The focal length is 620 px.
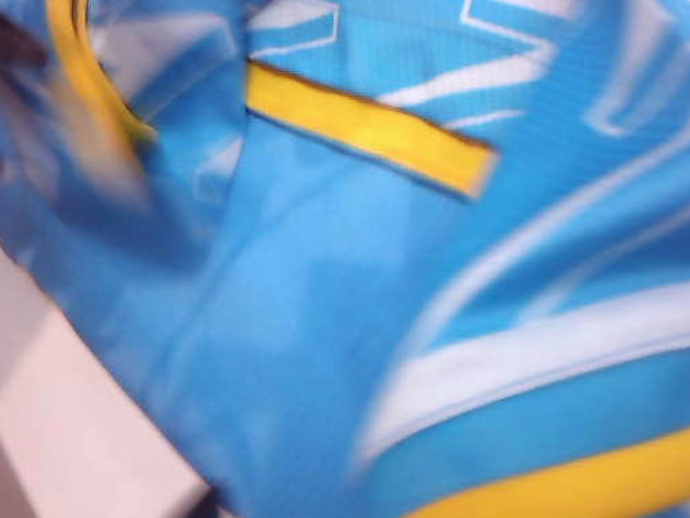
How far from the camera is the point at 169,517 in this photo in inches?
9.15

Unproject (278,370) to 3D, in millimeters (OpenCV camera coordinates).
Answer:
(-23, 39, 218)

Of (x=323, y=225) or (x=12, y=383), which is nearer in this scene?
(x=323, y=225)

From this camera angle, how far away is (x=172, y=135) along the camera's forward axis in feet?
0.857

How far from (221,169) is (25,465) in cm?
15.6

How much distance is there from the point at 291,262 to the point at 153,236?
0.068 metres

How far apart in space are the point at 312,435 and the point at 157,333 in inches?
3.22

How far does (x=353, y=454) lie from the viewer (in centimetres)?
19.7

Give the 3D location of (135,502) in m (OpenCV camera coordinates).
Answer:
(-0.080, 0.093, 0.242)

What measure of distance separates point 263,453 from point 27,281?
0.154 meters

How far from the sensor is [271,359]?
0.723 ft

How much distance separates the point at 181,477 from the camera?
0.232 meters

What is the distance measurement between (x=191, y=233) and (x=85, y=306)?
6.3 cm

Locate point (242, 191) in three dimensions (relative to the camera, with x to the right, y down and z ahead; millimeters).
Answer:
(-40, -26, 244)

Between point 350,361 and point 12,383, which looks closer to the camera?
point 350,361

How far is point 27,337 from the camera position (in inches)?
11.36

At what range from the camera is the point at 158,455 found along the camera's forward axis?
23.9 centimetres

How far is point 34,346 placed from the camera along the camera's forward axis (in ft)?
0.934

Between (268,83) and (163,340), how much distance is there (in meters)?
0.108

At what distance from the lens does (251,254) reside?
0.767ft
